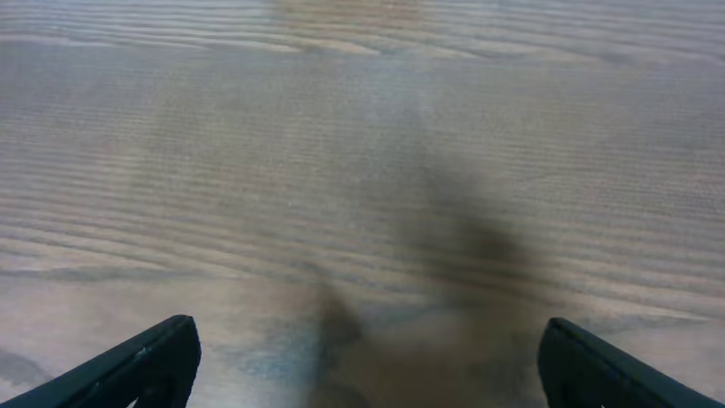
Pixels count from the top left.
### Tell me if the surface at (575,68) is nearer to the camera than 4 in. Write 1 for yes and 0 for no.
0

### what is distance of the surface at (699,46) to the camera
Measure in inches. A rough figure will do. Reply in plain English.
Relative to the camera, the surface at (699,46) sits at a depth of 10 in.

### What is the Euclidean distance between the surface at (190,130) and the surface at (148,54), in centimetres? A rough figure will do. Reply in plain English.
The vector from the surface at (190,130) to the surface at (148,54) has a length of 10 cm.

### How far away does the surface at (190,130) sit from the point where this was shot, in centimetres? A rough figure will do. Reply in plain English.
Looking through the camera, the surface at (190,130) is about 25 cm away.

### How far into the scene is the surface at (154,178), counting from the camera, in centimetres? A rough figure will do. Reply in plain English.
Along the camera's viewing axis, the surface at (154,178) is 23 cm out.

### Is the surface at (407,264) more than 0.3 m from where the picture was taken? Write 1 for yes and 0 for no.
0

